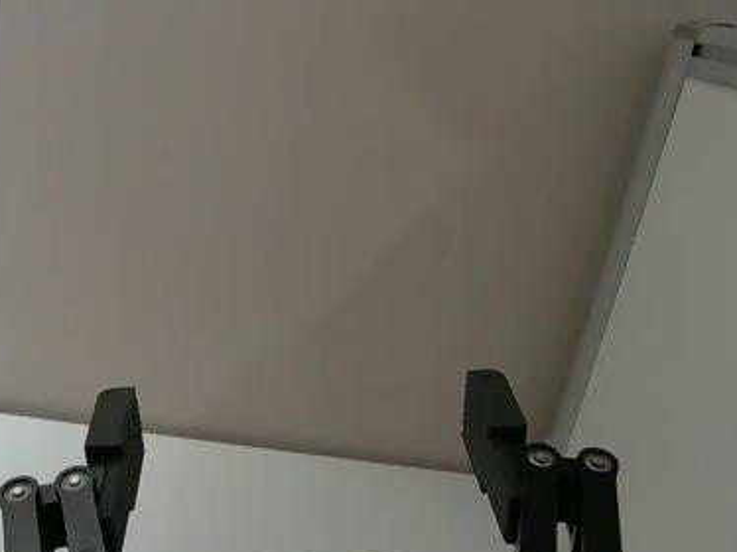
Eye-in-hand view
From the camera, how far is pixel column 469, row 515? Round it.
22in
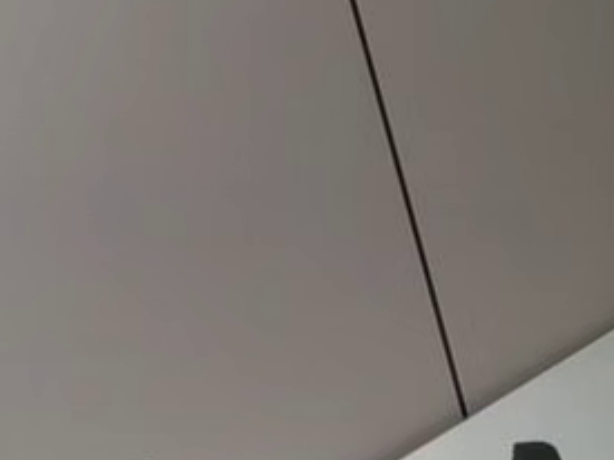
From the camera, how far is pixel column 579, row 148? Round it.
25in
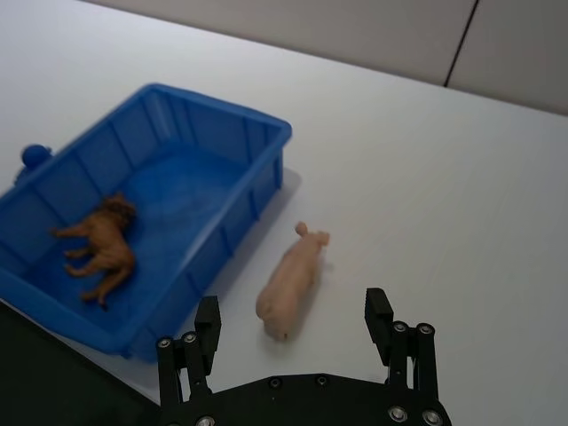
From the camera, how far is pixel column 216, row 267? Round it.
12in
